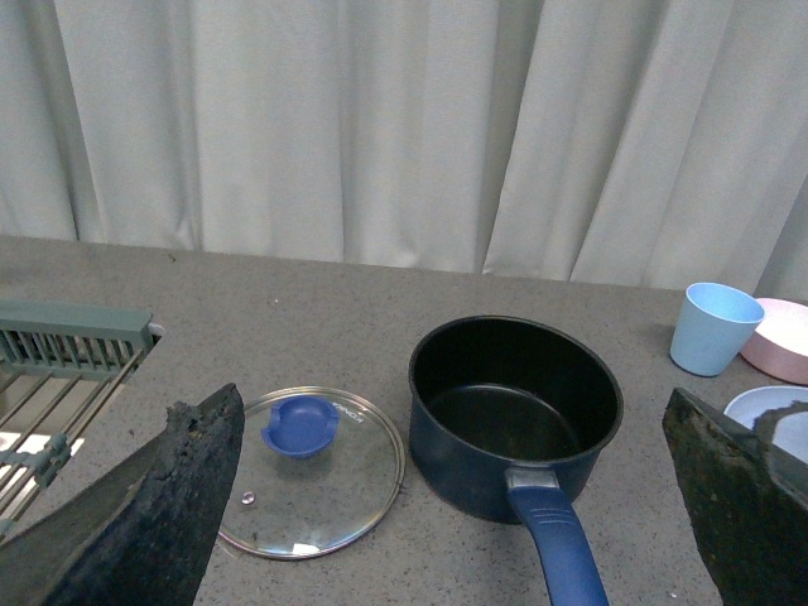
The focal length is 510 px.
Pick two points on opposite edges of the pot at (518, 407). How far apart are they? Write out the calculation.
Physical size ≈ 13.9 cm
Opposite edges: (412, 452), (592, 465)
Size in pixels = √((592 − 412)² + (465 − 452)²) = 180 px
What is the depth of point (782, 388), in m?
0.51
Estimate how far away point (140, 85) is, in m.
0.60
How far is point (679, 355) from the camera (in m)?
0.56
